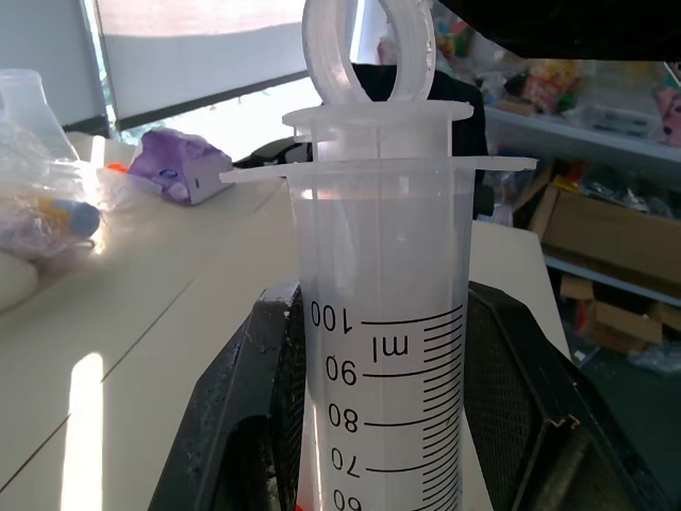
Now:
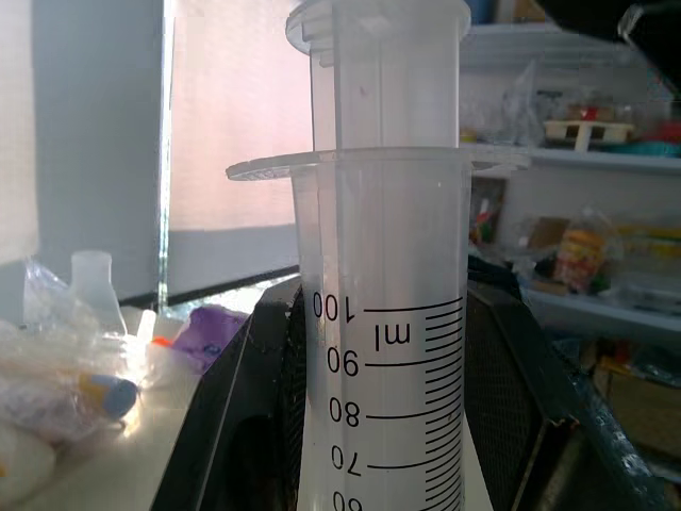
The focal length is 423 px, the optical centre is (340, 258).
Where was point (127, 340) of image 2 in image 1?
[79, 166]
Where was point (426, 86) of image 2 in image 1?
moved
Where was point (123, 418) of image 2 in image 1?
[91, 238]
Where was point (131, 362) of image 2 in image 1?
[87, 186]
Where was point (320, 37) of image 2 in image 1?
moved
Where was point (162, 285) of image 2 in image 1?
[109, 109]
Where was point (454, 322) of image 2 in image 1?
on the gripper
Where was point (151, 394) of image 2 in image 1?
[114, 216]
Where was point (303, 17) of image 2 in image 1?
moved
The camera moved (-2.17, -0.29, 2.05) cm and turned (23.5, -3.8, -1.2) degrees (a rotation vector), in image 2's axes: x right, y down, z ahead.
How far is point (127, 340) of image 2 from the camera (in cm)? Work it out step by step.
Same point in image 1: (79, 166)
Lens distortion: small
Corrected for the turn = (79, 166) rotated by (-23.5, 3.8, 1.2) degrees = (118, 337)
Shift in x = 118 - 127 = -9 px, too small to triangulate
Estimated depth ≈ 49.3 cm
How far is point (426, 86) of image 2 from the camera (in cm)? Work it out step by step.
Same point in image 1: it moved, so can't triangulate
Estimated depth ≈ 8.1 cm
